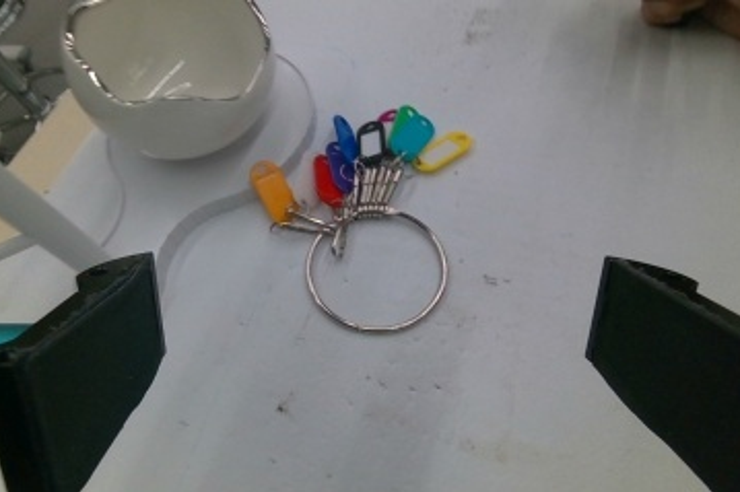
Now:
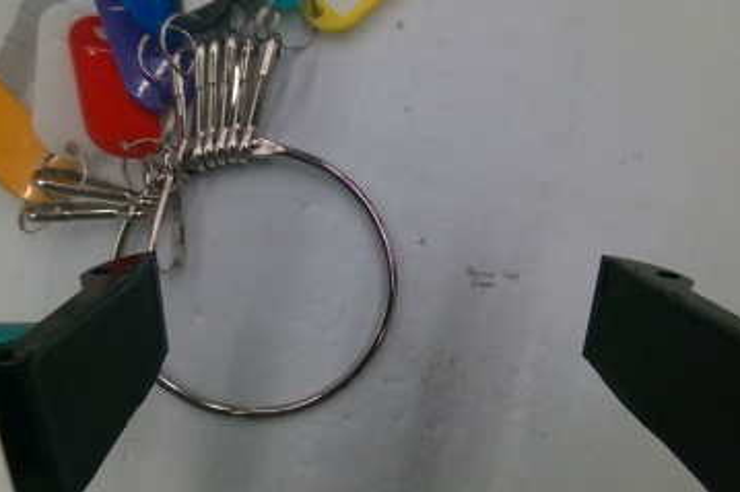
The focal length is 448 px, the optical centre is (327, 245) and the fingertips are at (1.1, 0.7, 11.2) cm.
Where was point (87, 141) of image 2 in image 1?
[312, 199]
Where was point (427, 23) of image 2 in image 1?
[469, 173]
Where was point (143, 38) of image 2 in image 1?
[342, 165]
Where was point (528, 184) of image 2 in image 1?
[516, 241]
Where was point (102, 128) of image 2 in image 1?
[321, 193]
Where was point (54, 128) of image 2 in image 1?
[298, 193]
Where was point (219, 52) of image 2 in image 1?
[376, 172]
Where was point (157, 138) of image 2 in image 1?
[342, 201]
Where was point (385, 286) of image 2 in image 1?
[440, 277]
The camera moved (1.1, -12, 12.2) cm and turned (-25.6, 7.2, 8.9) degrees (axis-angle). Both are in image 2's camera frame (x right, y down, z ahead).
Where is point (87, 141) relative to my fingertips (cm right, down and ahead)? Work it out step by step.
Same point in image 1: (312, 199)
Lens distortion: small
Without the rotation = (312, 199) rotated by (25.6, -7.2, -8.9) degrees = (221, -22)
Disparity in y = -22 − 141 = -163 px
Pixels from centre = -22 − 245 = -267 px
Depth = (focal length × move down − pixels from centre × move ahead) ÷ disparity = (448 × (-12) − (-267) × 12.2) ÷ (-163) = (-5376 − (-3257.4)) ÷ (-163) = -2118.6 ÷ (-163) = 13.0 cm
Right of the camera = (x − centre x) × depth ÷ focal length = (87 − 327) × 13.0 ÷ 448 = -7.0 cm
Down from the camera = (y − centre y) × depth ÷ focal length = (141 − 245) × 13.0 ÷ 448 = -3.0 cm
From the fingertips = (right, down, depth) − fingertips = (-7.0, -3.0, 13.0) − (1.1, 0.7, 11.2) = (-8.1, -3.7, 1.8) cm
Between the fingers? no
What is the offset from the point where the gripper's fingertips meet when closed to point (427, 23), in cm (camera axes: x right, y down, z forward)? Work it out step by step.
Same point in image 1: (469, 173)
Lens distortion: small
Without the rotation = (469, 173) rotated by (25.6, -7.2, -8.9) degrees = (399, -81)
Disparity in y = -81 − 23 = -104 px
Pixels from centre = -81 − 245 = -326 px
Depth = (focal length × move down − pixels from centre × move ahead) ÷ disparity = (448 × (-12) − (-326) × 12.2) ÷ (-104) = (-5376 − (-3977.2)) ÷ (-104) = -1398.8 ÷ (-104) = 13.4 cm
Right of the camera = (x − centre x) × depth ÷ focal length = (427 − 327) × 13.4 ÷ 448 = 3.0 cm
Down from the camera = (y − centre y) × depth ÷ focal length = (23 − 245) × 13.4 ÷ 448 = -6.6 cm
From the fingertips = (right, down, depth) − fingertips = (3.0, -6.6, 13.4) − (1.1, 0.7, 11.2) = (1.9, -7.3, 2.2) cm
Between the fingers? no
